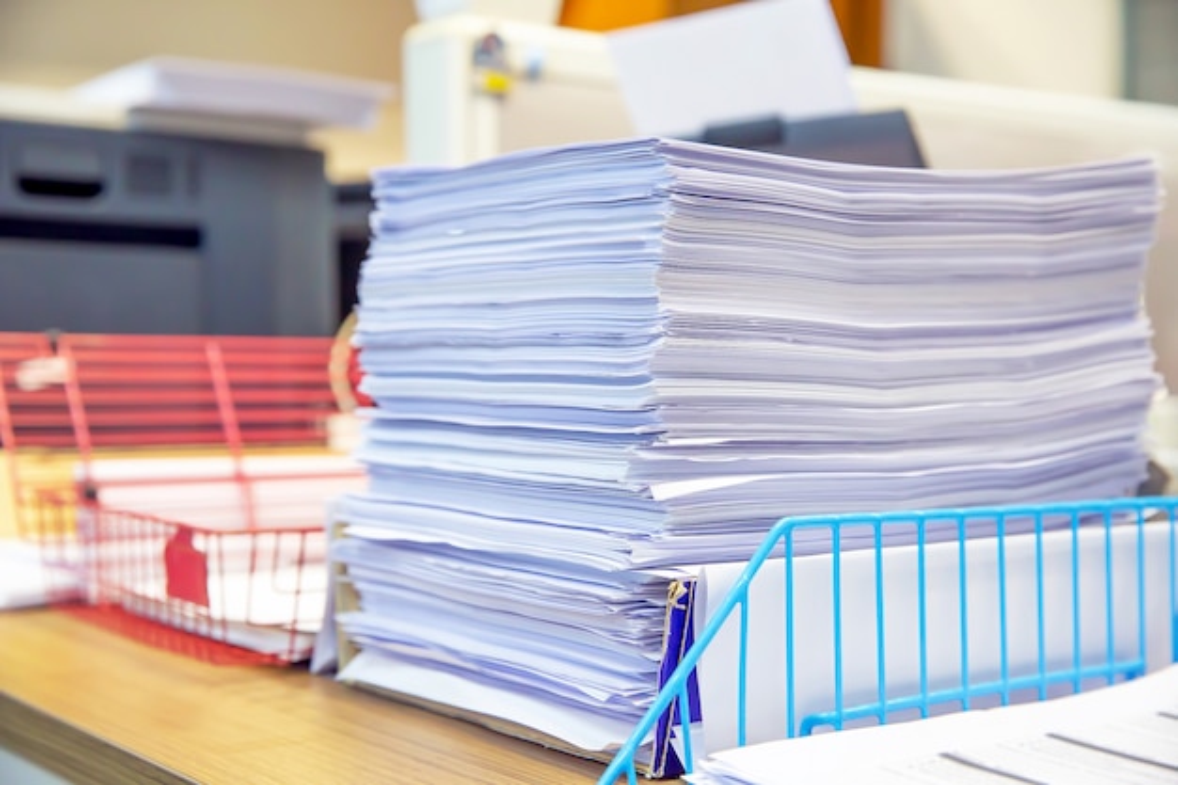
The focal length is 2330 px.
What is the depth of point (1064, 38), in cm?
150.8
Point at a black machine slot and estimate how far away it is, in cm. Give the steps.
Pixel: (59, 187)
Opposite edges: (17, 185), (100, 191)
Apparent size = √((100 - 17)² + (191 - 185)²) = 83 px
True size ≈ 7.0 cm
Depth = focal length × true size / apparent size = 2330 × 7.0 / 83 = 196.5 cm
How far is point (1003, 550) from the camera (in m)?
1.09
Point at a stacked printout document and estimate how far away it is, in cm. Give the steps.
Pixel: (704, 388)
Opposite edges: (343, 507), (1145, 253)
Apparent size = √((1145 - 343)² + (507 - 253)²) = 841 px
True size ≈ 39.6 cm
Depth = focal length × true size / apparent size = 2330 × 39.6 / 841 = 109.7 cm
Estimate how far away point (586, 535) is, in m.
1.05
